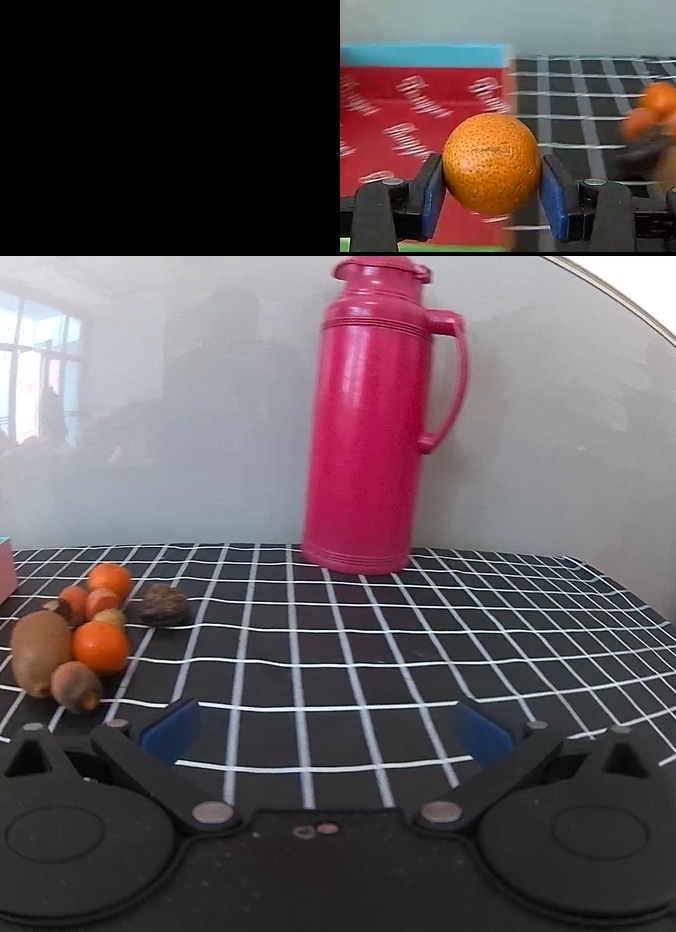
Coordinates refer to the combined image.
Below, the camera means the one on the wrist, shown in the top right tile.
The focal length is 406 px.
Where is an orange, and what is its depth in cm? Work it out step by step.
Pixel: (492, 164)
Edges: (453, 197), (529, 131)
Apparent size = sqrt((529 - 453)**2 + (197 - 131)**2) = 101 px
Physical size ~ 3.2 cm
Distance from the camera = focal length * physical size / apparent size = 406 * 3.2 / 101 = 12.9 cm
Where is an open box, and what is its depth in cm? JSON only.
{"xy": [364, 121], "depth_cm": 35.2}
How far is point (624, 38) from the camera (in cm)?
53.0
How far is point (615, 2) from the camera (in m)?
0.515
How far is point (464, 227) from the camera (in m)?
0.236
